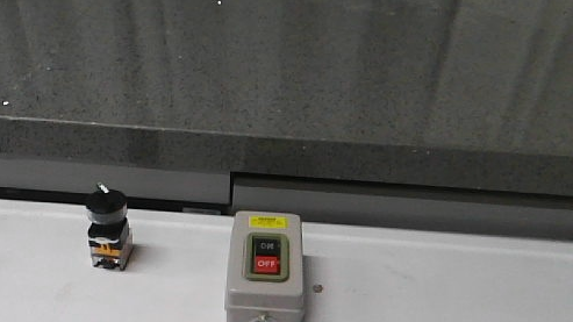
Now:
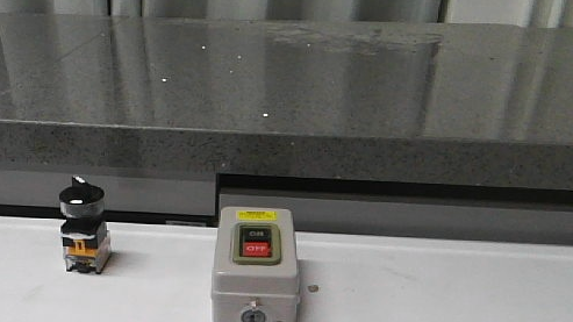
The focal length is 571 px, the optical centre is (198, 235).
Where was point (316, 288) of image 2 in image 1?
[321, 288]
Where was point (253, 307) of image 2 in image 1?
[262, 319]
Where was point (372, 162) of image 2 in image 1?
[379, 166]
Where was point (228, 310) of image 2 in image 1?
[240, 320]
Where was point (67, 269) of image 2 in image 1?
[94, 264]
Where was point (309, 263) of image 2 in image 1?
[316, 260]
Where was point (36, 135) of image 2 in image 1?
[60, 133]
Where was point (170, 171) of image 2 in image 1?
[187, 166]
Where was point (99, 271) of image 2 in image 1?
[123, 267]
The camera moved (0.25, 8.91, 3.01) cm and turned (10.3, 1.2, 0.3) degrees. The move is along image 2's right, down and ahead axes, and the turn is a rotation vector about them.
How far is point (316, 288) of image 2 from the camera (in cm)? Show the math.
Match in image 1: (321, 288)
Lens distortion: small
With the camera's turn undone = (321, 288) rotated by (-10.3, -1.2, -0.3) degrees = (313, 393)
Parallax in y = 393 - 288 = 105 px
Pixels from centre = 393 - 235 = 158 px
Depth = (focal length * move down - pixels from centre * move ahead) / parallax = (571 * 8.91 - 158 * 3.01) / 105 = (5087.61 - 475.58) / 105 = 4612.03 / 105 = 43.9 cm
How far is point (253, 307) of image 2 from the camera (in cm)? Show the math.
Match in image 1: (262, 319)
Lens distortion: small
With the camera's turn undone = (262, 319) rotated by (-10.3, -1.2, -0.3) degrees = (253, 427)
Parallax in y = 427 - 307 = 120 px
Pixels from centre = 427 - 235 = 192 px
Depth = (focal length * move down - pixels from centre * move ahead) / parallax = (571 * 8.91 - 192 * 3.01) / 120 = (5087.61 - 577.92) / 120 = 4509.69 / 120 = 37.6 cm
